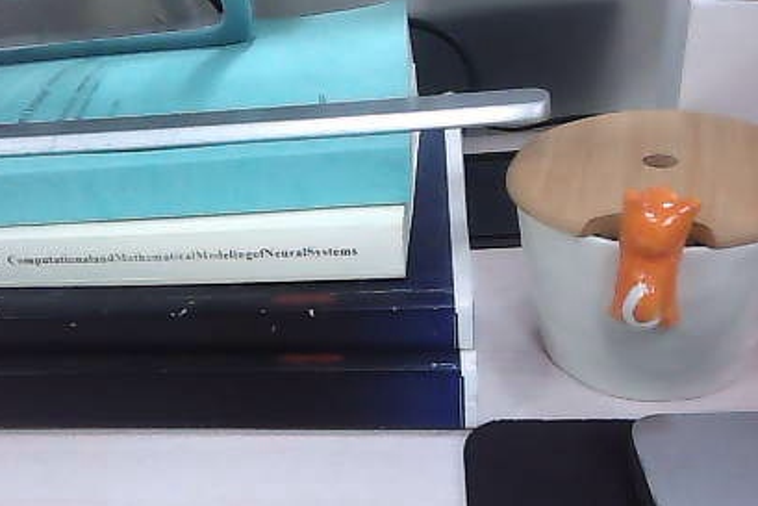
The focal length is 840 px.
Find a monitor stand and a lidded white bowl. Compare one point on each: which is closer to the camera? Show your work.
Monitor stand: pixel (158, 121), depth ≈ 34.0 cm
Lidded white bowl: pixel (660, 258), depth ≈ 26.0 cm
Depths: 26.0 < 34.0
Closer to the camera: lidded white bowl
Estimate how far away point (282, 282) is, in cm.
33.0
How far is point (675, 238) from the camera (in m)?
0.25
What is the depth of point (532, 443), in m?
0.30
